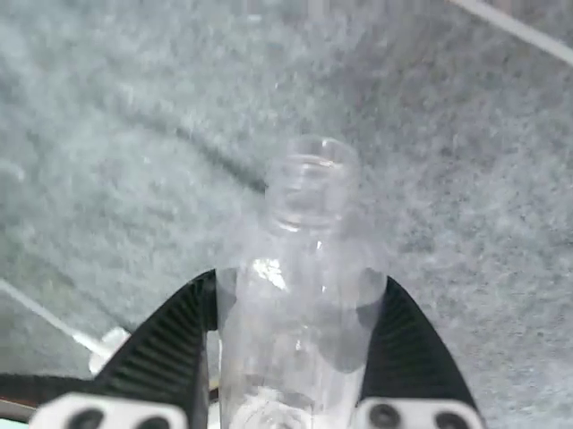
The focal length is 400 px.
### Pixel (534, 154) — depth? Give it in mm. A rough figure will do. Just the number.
143

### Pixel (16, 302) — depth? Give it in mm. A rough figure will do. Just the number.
192

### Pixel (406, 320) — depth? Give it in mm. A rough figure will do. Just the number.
107

